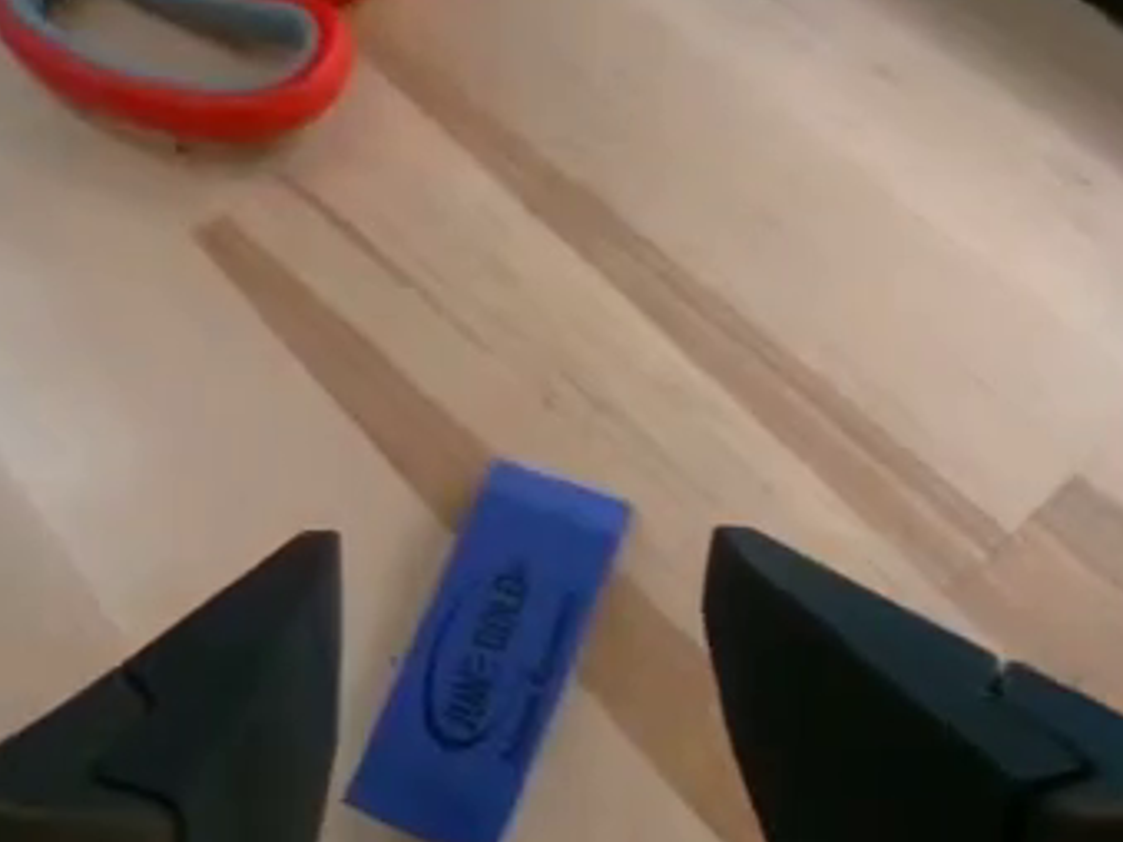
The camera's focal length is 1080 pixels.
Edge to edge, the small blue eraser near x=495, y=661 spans 20 mm.
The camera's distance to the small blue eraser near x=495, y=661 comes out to 138 mm.
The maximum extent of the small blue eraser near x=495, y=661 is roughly 49 mm.
